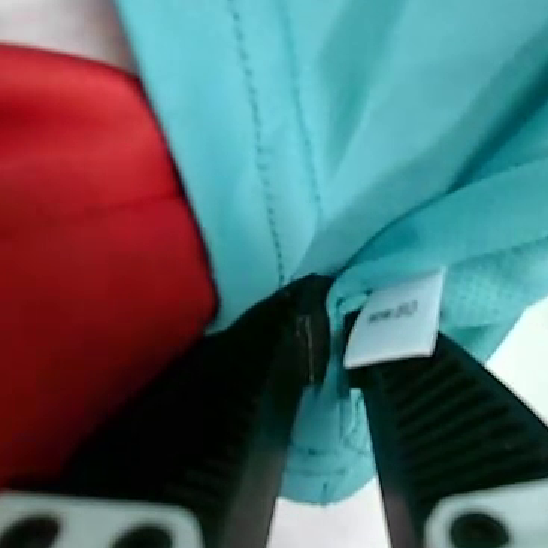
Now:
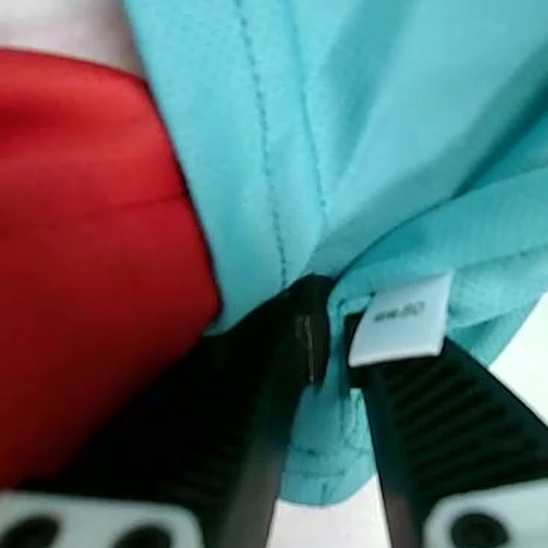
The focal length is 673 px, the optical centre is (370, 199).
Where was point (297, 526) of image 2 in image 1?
[298, 525]
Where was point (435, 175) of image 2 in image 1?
[430, 169]
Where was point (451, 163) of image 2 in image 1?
[446, 157]
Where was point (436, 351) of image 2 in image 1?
[429, 352]
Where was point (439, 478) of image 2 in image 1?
on the gripper
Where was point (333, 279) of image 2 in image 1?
[331, 278]
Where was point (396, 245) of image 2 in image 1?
[390, 240]
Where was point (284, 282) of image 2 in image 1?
[281, 279]
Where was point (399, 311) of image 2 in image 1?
[393, 310]
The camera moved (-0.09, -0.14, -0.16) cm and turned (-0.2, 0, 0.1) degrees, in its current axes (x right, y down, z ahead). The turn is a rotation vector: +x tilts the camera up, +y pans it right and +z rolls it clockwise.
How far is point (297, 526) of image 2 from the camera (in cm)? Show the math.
Same point in image 1: (298, 525)
Lens distortion: small
Without the rotation = (298, 525) rotated by (0.2, 0, -0.1) degrees = (299, 522)
Parallax in y = 522 - 526 = -4 px, too small to triangulate
Estimated depth ≈ 15.7 cm
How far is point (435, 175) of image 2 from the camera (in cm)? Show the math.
Same point in image 1: (430, 169)
Lens distortion: small
Without the rotation = (430, 169) rotated by (0.2, 0, -0.1) degrees = (430, 167)
Parallax in y = 167 - 175 = -8 px, too small to triangulate
Estimated depth ≈ 12.0 cm
